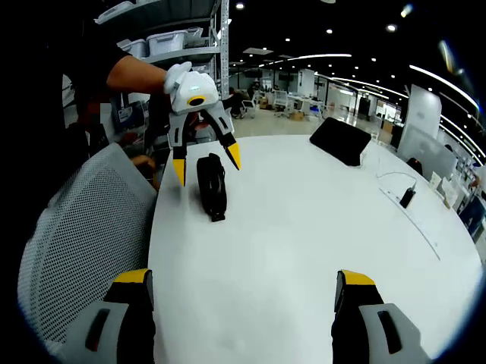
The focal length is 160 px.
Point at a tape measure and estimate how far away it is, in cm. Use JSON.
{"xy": [213, 185], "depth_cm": 26.7}
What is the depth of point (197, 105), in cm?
21.9
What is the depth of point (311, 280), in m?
0.181
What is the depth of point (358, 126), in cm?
363.2
